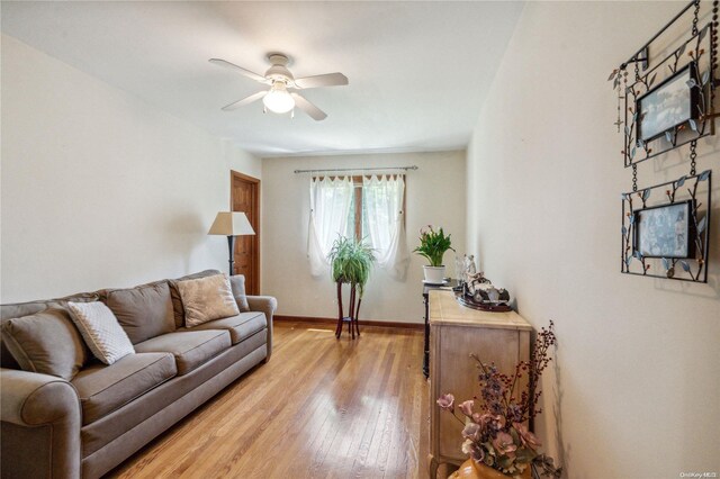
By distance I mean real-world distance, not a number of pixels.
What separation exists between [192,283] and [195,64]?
5.91 feet

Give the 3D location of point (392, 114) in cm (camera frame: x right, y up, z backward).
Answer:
(32, 124, -302)

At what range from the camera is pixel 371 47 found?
1.95m

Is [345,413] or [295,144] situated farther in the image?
[295,144]

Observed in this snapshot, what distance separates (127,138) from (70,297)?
1389mm

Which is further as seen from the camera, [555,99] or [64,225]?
[64,225]

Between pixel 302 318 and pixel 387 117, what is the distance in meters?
3.12

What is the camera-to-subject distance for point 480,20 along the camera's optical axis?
5.59 ft

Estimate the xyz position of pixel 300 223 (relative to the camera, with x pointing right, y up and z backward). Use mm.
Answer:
(-899, 248, -4660)

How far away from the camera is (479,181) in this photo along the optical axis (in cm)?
300

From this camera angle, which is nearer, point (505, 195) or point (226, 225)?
point (505, 195)

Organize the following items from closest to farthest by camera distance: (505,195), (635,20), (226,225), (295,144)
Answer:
1. (635,20)
2. (505,195)
3. (226,225)
4. (295,144)

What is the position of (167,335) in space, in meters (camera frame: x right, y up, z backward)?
(-1.51, -0.75, -2.40)

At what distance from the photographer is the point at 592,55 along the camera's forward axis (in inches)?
37.7

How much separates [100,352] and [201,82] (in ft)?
6.66

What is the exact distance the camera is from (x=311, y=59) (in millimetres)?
2076

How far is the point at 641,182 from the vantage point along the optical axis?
739 mm

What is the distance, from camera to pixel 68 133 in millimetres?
2197

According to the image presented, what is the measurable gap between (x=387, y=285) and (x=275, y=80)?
3.07 meters

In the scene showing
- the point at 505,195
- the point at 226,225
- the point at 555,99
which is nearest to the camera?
the point at 555,99

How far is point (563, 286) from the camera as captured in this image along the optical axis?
1159 millimetres

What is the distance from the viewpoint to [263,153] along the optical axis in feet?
14.8

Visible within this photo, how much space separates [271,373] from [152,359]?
4.07 feet
